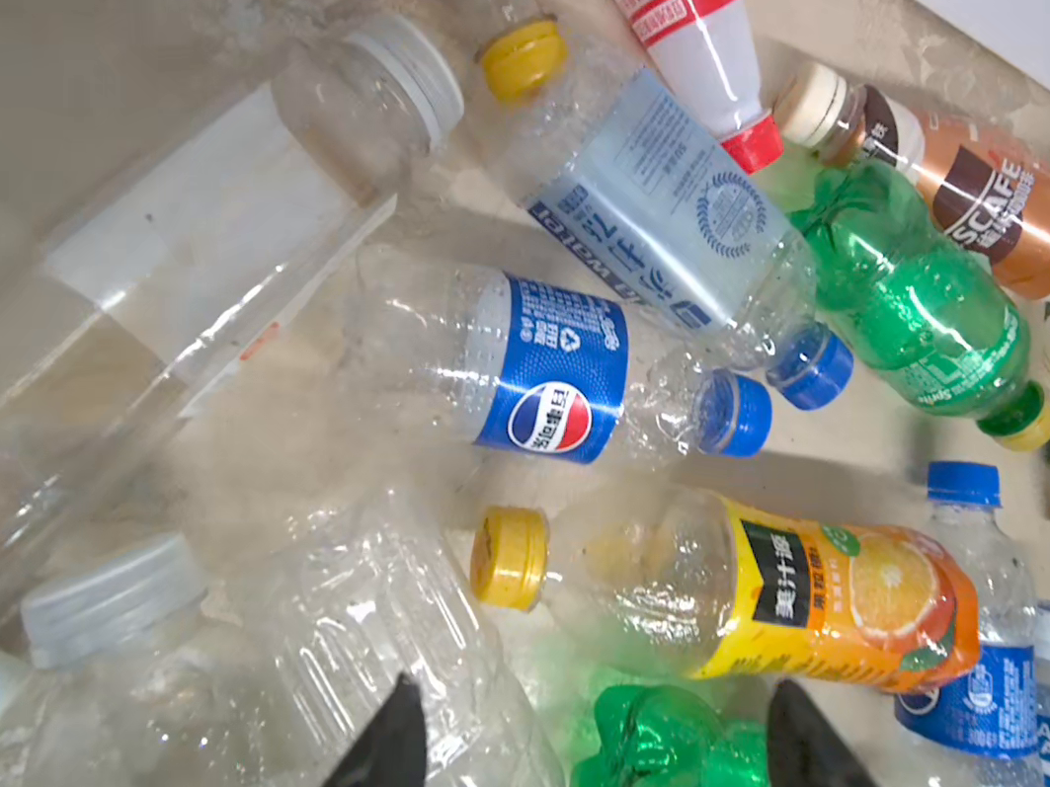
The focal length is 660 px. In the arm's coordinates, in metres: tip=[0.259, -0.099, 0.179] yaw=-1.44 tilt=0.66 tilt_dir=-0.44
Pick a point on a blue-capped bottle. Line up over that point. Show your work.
Blue-capped bottle: at (490, 358)
Going straight down, the gripper lands at: (431, 515)
Offset right in the picture ≈ 0.008 m
Offset up in the picture ≈ 0.051 m
Picture right, in the arm's axes = (cos(yaw), sin(yaw)) = (cos(-1.44), sin(-1.44)) = (0.130, -0.991)
Picture up, in the arm's axes = (-sin(yaw), cos(yaw)) = (0.991, 0.130)
Move = offset right × picture right + offset up × picture up = 0.008 × (0.130, -0.991) + 0.051 × (0.991, 0.130) = (0.052, -0.001) m
Target = tip + move = (0.259, -0.099) + (0.052, -0.001) = (0.311, -0.100) m
Distance to move = √(0.052² + (-0.001)²) = 0.052 m
Lined up before moving (within 0.02 m)? 0.052 ≥ 0.02, so no
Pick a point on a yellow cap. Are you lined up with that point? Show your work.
Yellow cap: at (510, 543)
Going straight down, the gripper lands at: (431, 515)
Offset right in the picture ≈ 0.019 m
Offset up in the picture ≈ -0.003 m
Picture right, in the arm's axes = (cos(yaw), sin(yaw)) = (cos(-1.44), sin(-1.44)) = (0.130, -0.991)
Picture up, in the arm's axes = (-sin(yaw), cos(yaw)) = (0.991, 0.130)
Move = offset right × picture right + offset up × picture up = 0.019 × (0.130, -0.991) + (-0.003) × (0.991, 0.130) = (-0.001, -0.019) m
Target = tip + move = (0.259, -0.099) + (-0.001, -0.019) = (0.258, -0.118) m
Distance to move = √((-0.001)² + (-0.019)²) = 0.019 m
Lined up (within 0.02 m)? 0.019 < 0.02, so yes
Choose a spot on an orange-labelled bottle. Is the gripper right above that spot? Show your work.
Orange-labelled bottle: at (1010, 206)
Going straight down, the gripper lands at: (431, 515)
Offset right in the picture ≈ 0.236 m
Offset up in the picture ≈ 0.116 m
Picture right, in the arm's axes = (cos(yaw), sin(yaw)) = (cos(-1.44), sin(-1.44)) = (0.130, -0.991)
Picture up, in the arm's axes = (-sin(yaw), cos(yaw)) = (0.991, 0.130)
Move = offset right × picture right + offset up × picture up = 0.236 × (0.130, -0.991) + 0.116 × (0.991, 0.130) = (0.146, -0.219) m
Target = tip + move = (0.259, -0.099) + (0.146, -0.219) = (0.405, -0.318) m
Distance to move = √(0.146² + (-0.219)²) = 0.263 m
Lined up (within 0.02 m)? 0.263 ≥ 0.02, so no
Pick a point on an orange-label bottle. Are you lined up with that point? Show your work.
Orange-label bottle: at (852, 596)
Going straight down, the gripper lands at: (431, 515)
Offset right in the picture ≈ 0.144 m
Offset up in the picture ≈ -0.029 m
Picture right, in the arm's axes = (cos(yaw), sin(yaw)) = (cos(-1.44), sin(-1.44)) = (0.130, -0.991)
Picture up, in the arm's axes = (-sin(yaw), cos(yaw)) = (0.991, 0.130)
Move = offset right × picture right + offset up × picture up = 0.144 × (0.130, -0.991) + (-0.029) × (0.991, 0.130) = (-0.010, -0.146) m
Target = tip + move = (0.259, -0.099) + (-0.010, -0.146) = (0.249, -0.245) m
Distance to move = √((-0.010)² + (-0.146)²) = 0.146 m
Lined up (within 0.02 m)? 0.146 ≥ 0.02, so no
